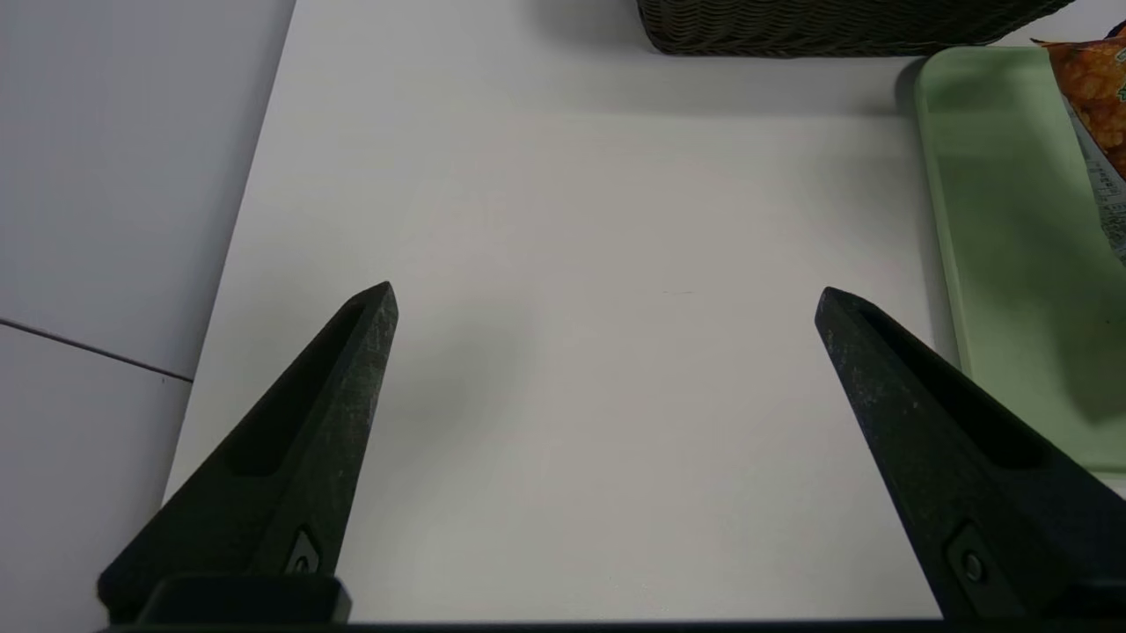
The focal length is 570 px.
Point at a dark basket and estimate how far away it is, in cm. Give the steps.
Position in the image: (693, 27)
Endpoints: (645, 28), (1016, 28)
Span in pixels = 1016 - 645 = 371 px
Actual span ≈ 22.8 cm
Depth = focal length * actual span / span in pixels = 570 * 22.8 / 371 = 35.0 cm
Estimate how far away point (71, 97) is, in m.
0.250
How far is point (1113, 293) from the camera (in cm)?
31.9
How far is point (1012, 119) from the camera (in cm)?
35.9
